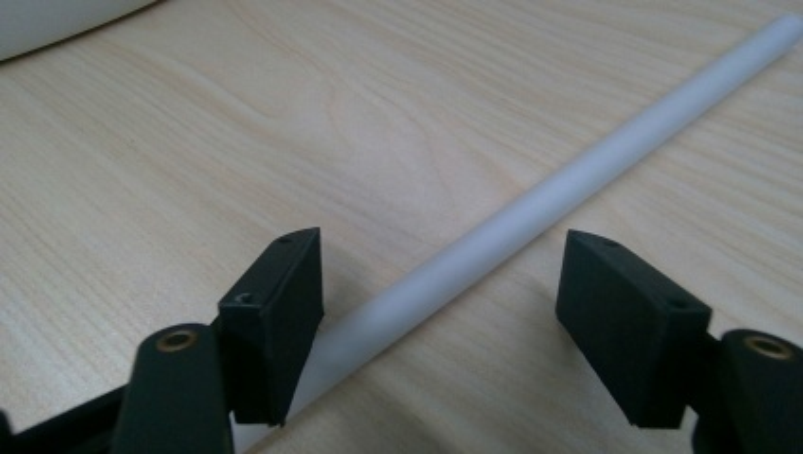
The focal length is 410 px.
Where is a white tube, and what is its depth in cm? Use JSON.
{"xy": [571, 180], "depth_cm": 12.0}
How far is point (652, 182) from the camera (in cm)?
12.7
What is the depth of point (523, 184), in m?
0.13
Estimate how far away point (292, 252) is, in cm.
7.8
